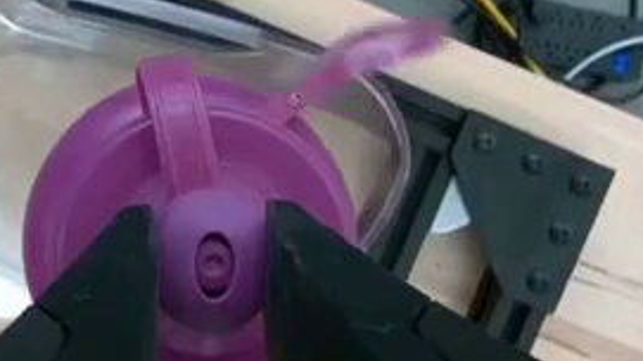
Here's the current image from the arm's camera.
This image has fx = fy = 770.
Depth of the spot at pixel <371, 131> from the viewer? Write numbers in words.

Thirty-three centimetres.

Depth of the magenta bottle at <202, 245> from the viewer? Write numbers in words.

Eleven centimetres.

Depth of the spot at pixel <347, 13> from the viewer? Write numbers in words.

Thirty-two centimetres.

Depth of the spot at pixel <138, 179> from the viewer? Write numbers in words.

Twelve centimetres.

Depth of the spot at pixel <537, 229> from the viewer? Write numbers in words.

Thirty-two centimetres.

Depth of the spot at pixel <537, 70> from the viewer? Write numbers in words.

One hundred nineteen centimetres.

